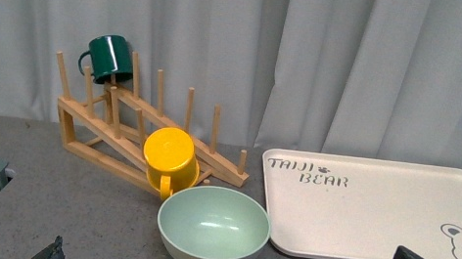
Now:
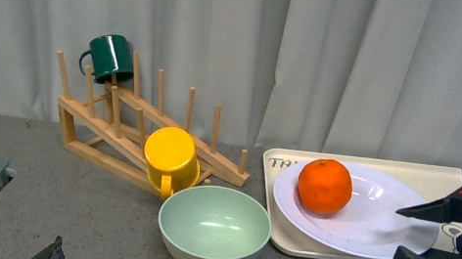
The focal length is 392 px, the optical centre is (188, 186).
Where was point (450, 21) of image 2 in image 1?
[449, 22]
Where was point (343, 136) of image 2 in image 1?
[342, 136]
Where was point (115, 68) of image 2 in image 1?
[115, 69]
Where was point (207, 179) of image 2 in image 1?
[206, 179]
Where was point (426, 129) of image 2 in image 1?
[425, 129]
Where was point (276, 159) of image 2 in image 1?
[275, 160]
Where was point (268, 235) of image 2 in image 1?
[267, 235]
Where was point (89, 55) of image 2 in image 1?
[88, 55]
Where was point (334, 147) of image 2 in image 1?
[333, 147]
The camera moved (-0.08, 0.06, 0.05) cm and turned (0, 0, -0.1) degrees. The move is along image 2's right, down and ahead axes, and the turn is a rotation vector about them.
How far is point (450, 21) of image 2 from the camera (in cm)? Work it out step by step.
In image 1: (449, 22)
Lens distortion: small
With the camera's turn undone = (449, 22) rotated by (0, 0, 0.1) degrees = (449, 22)
Parallax in x = 449 - 450 = -1 px, too small to triangulate
Depth ≈ 58.9 cm
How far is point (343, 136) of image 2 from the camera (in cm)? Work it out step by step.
In image 1: (342, 136)
Lens distortion: small
With the camera's turn undone = (342, 136) rotated by (0, 0, 0.1) degrees = (342, 136)
Parallax in x = 342 - 343 = -1 px, too small to triangulate
Depth ≈ 70.6 cm
